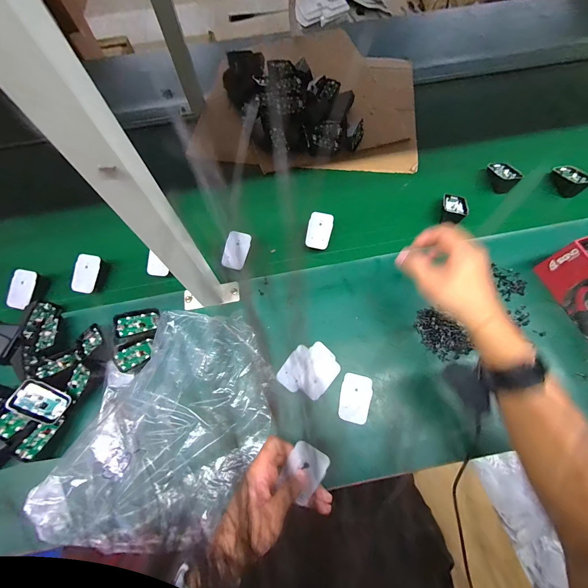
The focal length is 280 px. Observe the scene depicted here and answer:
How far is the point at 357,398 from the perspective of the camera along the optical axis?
1.409 feet

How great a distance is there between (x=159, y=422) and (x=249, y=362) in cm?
15.7

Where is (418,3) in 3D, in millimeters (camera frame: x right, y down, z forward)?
(786, -1830, 1759)

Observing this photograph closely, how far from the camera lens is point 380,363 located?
0.454m

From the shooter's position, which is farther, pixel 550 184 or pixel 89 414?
pixel 550 184

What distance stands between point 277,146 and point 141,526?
28.01 inches

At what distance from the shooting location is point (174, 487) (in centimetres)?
38.9

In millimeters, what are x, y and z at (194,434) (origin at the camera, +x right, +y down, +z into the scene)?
(-148, 210, 418)

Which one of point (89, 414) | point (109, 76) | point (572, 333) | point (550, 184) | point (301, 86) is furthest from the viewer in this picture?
point (109, 76)

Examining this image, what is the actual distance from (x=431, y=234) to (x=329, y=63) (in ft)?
2.144

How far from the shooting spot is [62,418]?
410mm

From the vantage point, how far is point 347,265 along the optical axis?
51.8cm

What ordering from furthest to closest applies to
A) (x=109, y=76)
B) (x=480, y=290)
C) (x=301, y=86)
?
1. (x=109, y=76)
2. (x=301, y=86)
3. (x=480, y=290)

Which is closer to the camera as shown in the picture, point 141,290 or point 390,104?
point 141,290

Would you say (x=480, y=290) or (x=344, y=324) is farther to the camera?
(x=344, y=324)

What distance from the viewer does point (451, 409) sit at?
0.417 meters

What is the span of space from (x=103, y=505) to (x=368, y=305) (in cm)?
48.3

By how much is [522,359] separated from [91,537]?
0.562 m

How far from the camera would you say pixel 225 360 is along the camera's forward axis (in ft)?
1.515

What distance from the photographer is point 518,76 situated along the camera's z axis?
79.7 cm

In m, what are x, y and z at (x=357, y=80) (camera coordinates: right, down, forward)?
(0.165, -0.555, 0.725)

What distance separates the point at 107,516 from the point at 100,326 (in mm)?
271

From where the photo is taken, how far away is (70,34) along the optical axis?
1.199 m
